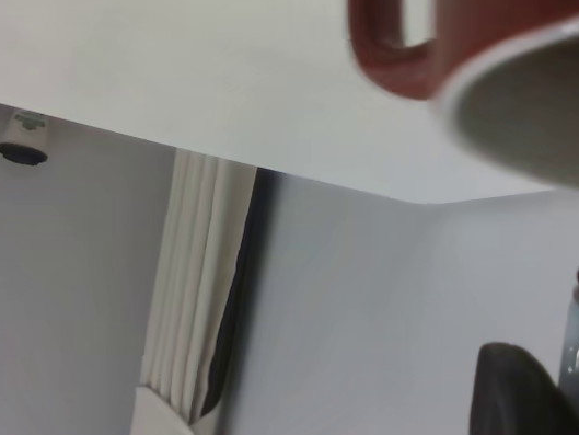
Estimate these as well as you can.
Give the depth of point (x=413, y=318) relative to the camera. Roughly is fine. Point (x=413, y=318) sits about 28 inches away.
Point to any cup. (x=506, y=25)
